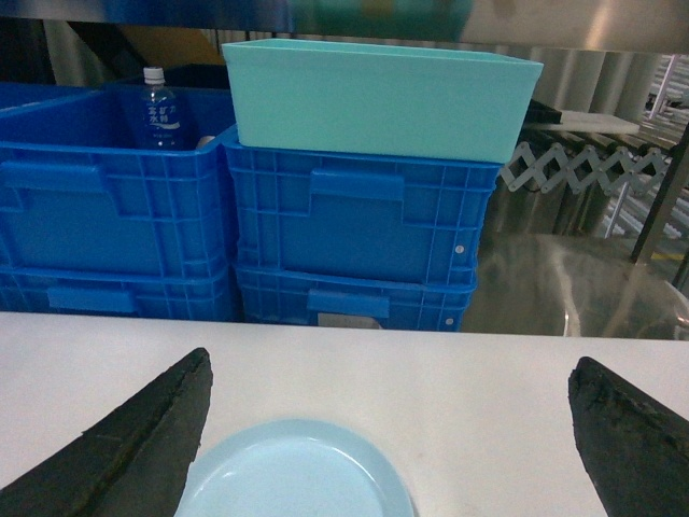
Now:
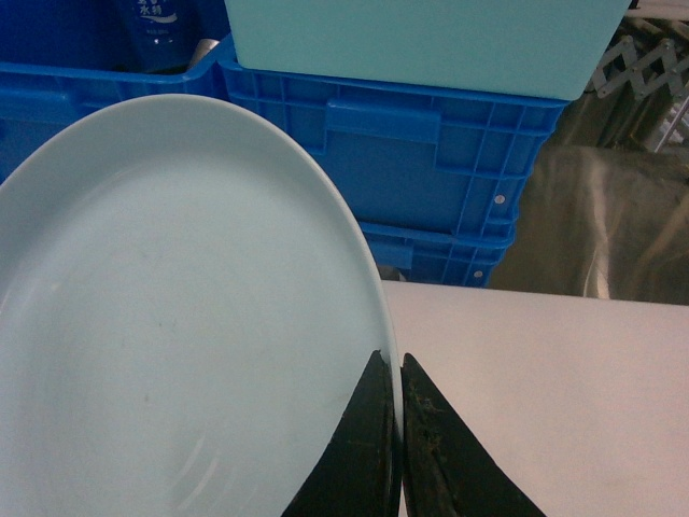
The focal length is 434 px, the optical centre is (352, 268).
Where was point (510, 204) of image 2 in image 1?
[469, 253]
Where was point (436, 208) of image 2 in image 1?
[407, 260]
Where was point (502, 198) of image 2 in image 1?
[461, 248]
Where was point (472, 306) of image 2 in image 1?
[446, 346]
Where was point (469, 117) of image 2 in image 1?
[427, 179]
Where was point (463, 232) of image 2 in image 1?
[432, 280]
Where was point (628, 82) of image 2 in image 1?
[565, 180]
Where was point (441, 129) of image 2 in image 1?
[405, 190]
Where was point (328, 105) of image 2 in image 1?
[312, 173]
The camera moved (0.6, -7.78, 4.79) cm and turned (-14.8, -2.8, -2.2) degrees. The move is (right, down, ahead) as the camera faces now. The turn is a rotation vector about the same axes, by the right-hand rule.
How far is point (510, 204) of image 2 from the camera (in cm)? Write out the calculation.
In image 1: (469, 253)
Lens distortion: small
Corrected for the turn = (469, 253) rotated by (14.8, 2.8, 2.2) degrees = (501, 141)
Parallax in y = 141 - 204 = -63 px
Pixels from centre = 141 - 268 = -127 px
Depth = (focal length · move down - pixels from centre · move ahead) / parallax = (434 · (-7.78) - (-127) · 4.79) / (-63) = (-3376.52 - (-608.33)) / (-63) = -2768.19 / (-63) = 43.9 cm
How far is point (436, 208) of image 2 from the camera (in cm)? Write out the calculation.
In image 1: (407, 260)
Lens distortion: small
Corrected for the turn = (407, 260) rotated by (14.8, 2.8, 2.2) degrees = (434, 147)
Parallax in y = 147 - 208 = -61 px
Pixels from centre = 147 - 268 = -121 px
Depth = (focal length · move down - pixels from centre · move ahead) / parallax = (434 · (-7.78) - (-121) · 4.79) / (-61) = (-3376.52 - (-579.59)) / (-61) = -2796.93 / (-61) = 45.9 cm
